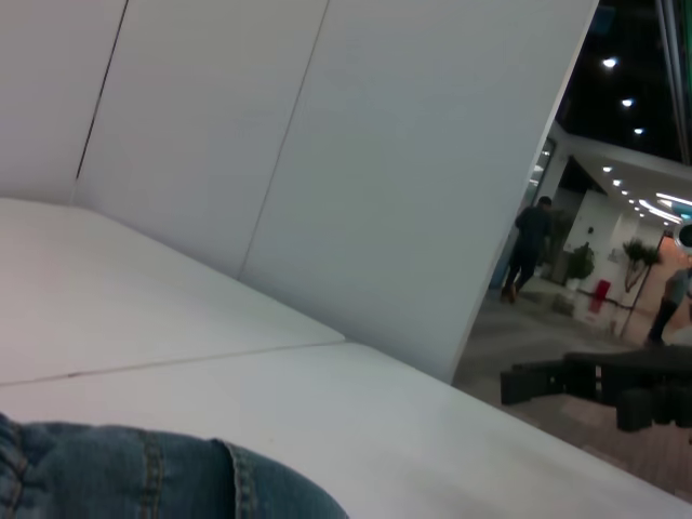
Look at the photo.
**Question:** Which is farther out, the spot at pixel column 302, row 72 or the spot at pixel column 85, row 266? Answer in a sentence.
**Answer:** Ranking the spot at pixel column 302, row 72 and the spot at pixel column 85, row 266 by depth, the farther comes out as the spot at pixel column 302, row 72.

**Question:** Could you estimate how far the spot at pixel column 142, row 133 is from the camera? I need it in cm. Answer in a sentence.
**Answer:** Along the camera's viewing axis, the spot at pixel column 142, row 133 is 115.3 cm out.

**Question:** The spot at pixel column 298, row 121 is how far from the camera? I need it in cm. Answer in a sentence.
**Answer:** The spot at pixel column 298, row 121 is at a depth of 103.3 cm.

**Question:** What's the front-to-back distance from the spot at pixel column 507, row 109 to the spot at pixel column 684, row 26, relative to the camera? I need it in cm. Answer in a sentence.
**Answer:** The camera's distance to the spot at pixel column 684, row 26 is greater than its distance to the spot at pixel column 507, row 109 by 306.2 cm.

**Question:** How far does the camera sit from the spot at pixel column 320, row 156? I need it in cm. Answer in a sentence.
**Answer:** From where the picture was taken, the spot at pixel column 320, row 156 is about 101.4 cm away.

**Question:** Now find how far the spot at pixel column 507, row 109 is from the spot at pixel column 142, row 133. I need it in cm. Answer in a sentence.
**Answer:** In the real scene, the spot at pixel column 142, row 133 and the spot at pixel column 507, row 109 are separated by 62.5 cm, point to point.

